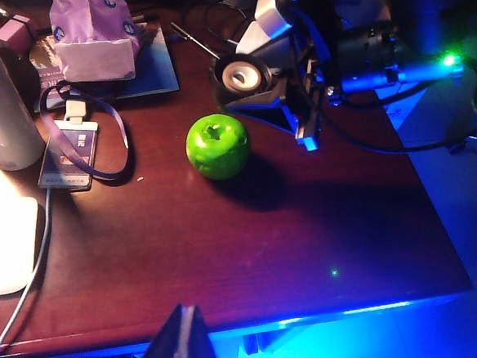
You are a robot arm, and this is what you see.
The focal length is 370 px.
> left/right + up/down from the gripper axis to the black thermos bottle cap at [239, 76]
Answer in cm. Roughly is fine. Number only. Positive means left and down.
-2, 3
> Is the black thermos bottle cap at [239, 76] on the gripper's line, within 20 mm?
no
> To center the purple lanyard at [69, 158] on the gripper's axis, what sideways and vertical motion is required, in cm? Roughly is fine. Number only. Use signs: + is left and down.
19, 15
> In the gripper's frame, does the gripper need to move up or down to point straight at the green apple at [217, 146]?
down
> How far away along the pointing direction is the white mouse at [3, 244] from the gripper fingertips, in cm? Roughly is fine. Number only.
25
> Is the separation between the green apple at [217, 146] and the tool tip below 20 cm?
no
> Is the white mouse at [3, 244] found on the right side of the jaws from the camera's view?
no
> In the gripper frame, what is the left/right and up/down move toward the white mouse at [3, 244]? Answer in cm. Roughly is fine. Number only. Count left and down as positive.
23, 20
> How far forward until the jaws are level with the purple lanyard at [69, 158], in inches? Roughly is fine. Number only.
14
